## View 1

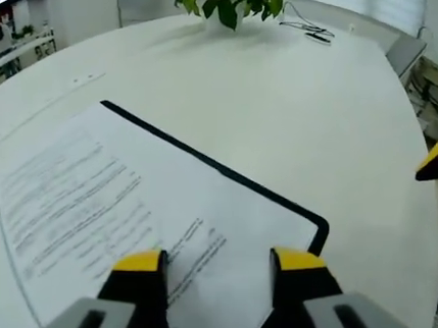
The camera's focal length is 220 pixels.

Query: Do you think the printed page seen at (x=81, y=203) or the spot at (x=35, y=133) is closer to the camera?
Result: the printed page seen at (x=81, y=203)
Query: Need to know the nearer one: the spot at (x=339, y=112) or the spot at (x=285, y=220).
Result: the spot at (x=285, y=220)
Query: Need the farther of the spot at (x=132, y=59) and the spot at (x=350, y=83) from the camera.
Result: the spot at (x=132, y=59)
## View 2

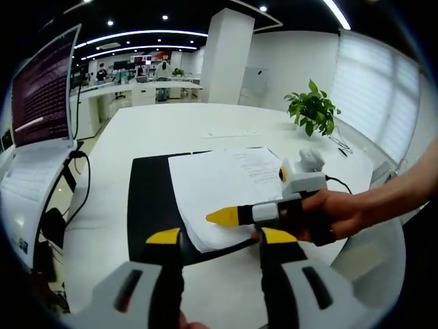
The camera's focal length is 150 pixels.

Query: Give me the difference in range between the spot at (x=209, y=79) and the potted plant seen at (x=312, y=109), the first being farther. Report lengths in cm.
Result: 179.8cm
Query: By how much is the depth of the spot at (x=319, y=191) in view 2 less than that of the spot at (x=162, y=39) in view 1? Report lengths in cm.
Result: 38.0cm
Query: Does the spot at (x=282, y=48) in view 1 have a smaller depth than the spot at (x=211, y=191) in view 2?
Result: nope
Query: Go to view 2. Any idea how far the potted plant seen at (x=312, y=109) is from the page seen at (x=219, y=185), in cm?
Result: 79.2cm
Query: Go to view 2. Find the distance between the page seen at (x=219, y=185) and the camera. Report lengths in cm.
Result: 34.6cm
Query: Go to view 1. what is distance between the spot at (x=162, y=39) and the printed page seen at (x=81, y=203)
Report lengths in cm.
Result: 57.2cm
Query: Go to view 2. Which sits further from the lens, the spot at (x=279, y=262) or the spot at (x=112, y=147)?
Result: the spot at (x=112, y=147)
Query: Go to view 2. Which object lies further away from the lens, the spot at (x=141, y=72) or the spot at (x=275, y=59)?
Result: the spot at (x=141, y=72)
